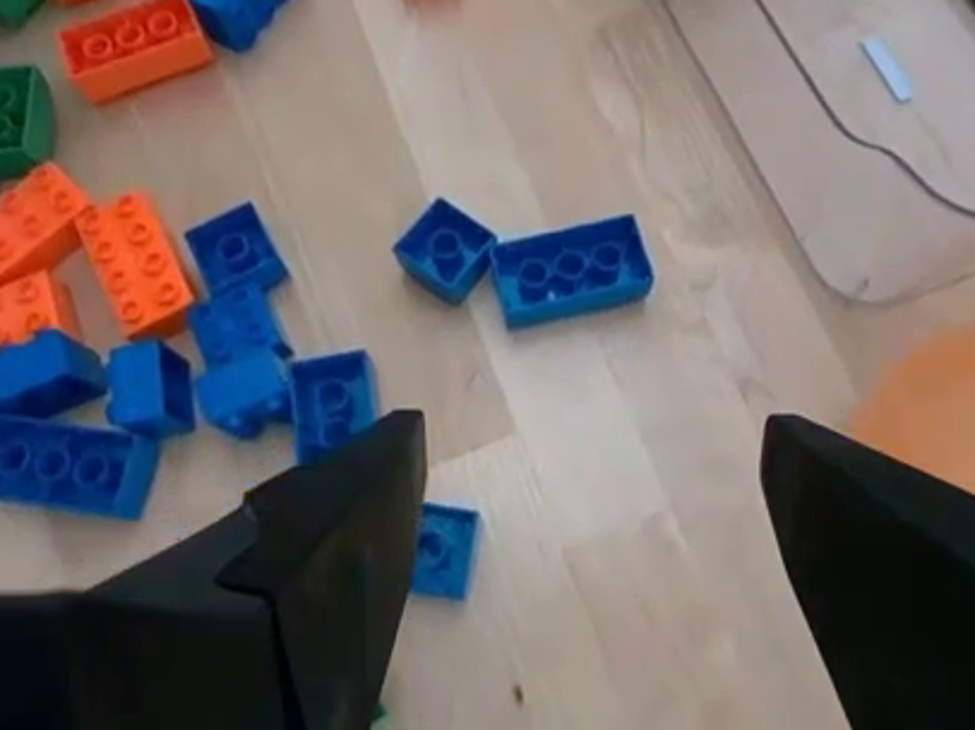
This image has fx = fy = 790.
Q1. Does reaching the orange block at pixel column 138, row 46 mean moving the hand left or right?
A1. Should be left.

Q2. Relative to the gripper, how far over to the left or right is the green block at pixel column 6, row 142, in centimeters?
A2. That's 24.9 cm to the left.

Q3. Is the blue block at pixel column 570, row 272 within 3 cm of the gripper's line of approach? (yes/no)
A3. no

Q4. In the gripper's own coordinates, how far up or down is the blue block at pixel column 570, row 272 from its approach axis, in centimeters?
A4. In the gripper's frame, the vertical correction needed to align with the blue block at pixel column 570, row 272 is 5.0 cm down.

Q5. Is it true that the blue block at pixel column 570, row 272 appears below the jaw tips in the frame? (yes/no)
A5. No.

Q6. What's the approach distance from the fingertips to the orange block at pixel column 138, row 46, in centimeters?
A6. Roughly 29.3 cm.

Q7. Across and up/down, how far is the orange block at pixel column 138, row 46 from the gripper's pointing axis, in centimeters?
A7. It's 19.8 cm to the left and 4.1 cm up in the gripper's frame.

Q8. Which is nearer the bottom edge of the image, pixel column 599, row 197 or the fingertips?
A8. The fingertips are closer to the bottom edge than pixel column 599, row 197.

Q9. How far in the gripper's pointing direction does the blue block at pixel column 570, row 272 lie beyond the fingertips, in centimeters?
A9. Looks like 22.6 cm.

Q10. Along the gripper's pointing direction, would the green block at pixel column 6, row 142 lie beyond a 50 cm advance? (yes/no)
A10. no

